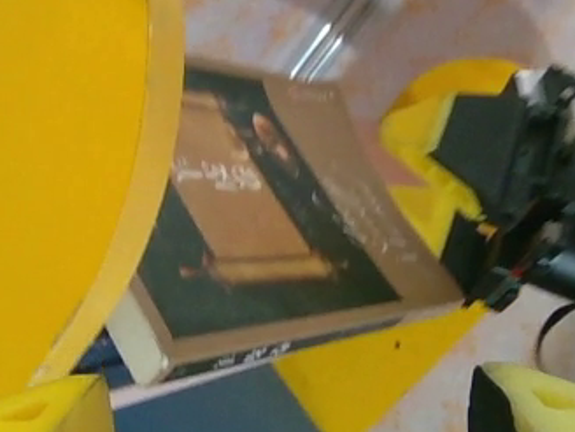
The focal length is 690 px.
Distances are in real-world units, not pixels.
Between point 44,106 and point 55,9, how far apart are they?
2.5cm

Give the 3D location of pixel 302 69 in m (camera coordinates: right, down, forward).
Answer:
(0.018, -0.178, 0.825)

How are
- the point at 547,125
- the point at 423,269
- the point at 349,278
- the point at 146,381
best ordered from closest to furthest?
1. the point at 146,381
2. the point at 349,278
3. the point at 547,125
4. the point at 423,269

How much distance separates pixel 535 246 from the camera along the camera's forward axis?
323 mm

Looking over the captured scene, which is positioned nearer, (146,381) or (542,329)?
(146,381)

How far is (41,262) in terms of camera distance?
177 millimetres

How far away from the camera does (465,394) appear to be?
0.739 metres

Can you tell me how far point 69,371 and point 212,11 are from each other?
0.554 metres

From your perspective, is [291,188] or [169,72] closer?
[169,72]

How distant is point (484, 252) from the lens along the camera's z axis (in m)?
0.397

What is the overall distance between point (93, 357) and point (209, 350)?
0.107ft

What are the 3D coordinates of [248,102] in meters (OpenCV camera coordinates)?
(-0.019, -0.055, 0.330)

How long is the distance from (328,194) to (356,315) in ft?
0.246

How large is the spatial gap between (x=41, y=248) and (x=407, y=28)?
2.202ft

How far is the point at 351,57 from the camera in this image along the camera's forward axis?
2.694 feet

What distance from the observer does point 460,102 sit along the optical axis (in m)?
0.314

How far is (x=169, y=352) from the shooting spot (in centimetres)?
19.2

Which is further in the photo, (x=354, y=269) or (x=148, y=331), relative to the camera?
(x=354, y=269)

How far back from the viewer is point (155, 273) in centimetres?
21.0

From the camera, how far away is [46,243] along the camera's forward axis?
6.93 inches

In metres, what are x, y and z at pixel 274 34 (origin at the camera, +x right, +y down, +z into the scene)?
(-0.015, -0.208, 0.773)

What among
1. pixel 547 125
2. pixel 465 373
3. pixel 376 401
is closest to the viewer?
pixel 547 125

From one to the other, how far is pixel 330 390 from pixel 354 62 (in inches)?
14.84
